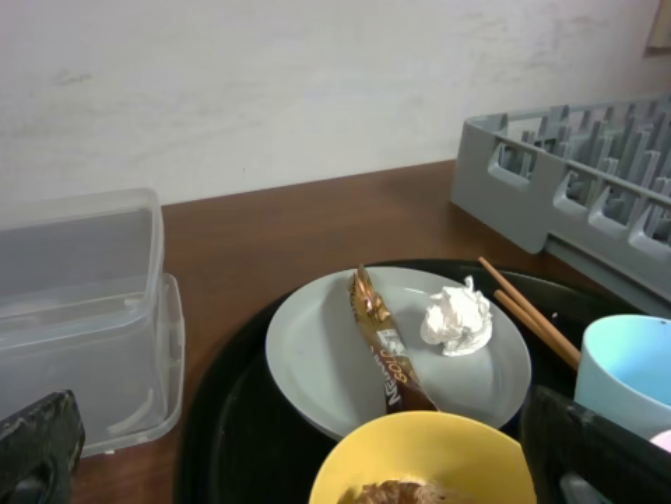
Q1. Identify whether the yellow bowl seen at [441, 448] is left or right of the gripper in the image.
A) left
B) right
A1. B) right

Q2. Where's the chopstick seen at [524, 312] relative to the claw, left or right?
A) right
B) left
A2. A) right

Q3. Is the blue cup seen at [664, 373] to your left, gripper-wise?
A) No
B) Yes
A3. A) No

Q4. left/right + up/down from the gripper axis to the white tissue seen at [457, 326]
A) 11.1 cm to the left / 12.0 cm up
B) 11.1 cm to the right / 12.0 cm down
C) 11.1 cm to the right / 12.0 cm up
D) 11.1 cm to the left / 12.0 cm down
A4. B) 11.1 cm to the right / 12.0 cm down

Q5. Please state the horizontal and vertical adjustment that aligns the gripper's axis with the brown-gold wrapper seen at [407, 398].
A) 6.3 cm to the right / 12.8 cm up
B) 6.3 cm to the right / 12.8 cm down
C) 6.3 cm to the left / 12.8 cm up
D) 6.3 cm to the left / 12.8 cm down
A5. B) 6.3 cm to the right / 12.8 cm down

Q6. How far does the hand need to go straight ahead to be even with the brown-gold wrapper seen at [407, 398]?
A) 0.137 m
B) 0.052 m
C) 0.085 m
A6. A) 0.137 m

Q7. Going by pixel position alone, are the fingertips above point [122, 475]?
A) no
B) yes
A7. B) yes

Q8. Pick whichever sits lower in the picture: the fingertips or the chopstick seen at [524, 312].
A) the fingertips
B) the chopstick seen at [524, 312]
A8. A) the fingertips

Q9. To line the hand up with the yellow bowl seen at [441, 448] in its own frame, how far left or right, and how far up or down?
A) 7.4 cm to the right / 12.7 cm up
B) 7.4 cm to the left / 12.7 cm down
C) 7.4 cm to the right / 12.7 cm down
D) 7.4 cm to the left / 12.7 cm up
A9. C) 7.4 cm to the right / 12.7 cm down

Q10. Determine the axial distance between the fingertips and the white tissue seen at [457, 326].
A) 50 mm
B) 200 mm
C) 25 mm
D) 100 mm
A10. B) 200 mm

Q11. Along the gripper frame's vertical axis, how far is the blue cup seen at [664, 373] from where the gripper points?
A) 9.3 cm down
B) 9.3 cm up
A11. A) 9.3 cm down

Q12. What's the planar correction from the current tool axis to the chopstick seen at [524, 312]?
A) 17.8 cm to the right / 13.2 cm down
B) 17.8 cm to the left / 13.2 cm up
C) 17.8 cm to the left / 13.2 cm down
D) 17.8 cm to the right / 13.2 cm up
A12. A) 17.8 cm to the right / 13.2 cm down

